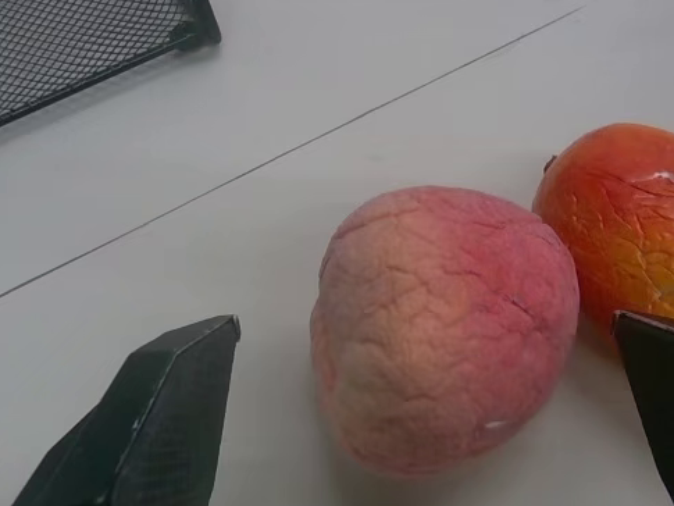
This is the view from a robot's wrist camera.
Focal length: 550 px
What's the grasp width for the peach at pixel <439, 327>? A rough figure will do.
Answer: 5 centimeters
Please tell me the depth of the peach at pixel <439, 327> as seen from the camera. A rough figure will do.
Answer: 9 centimeters
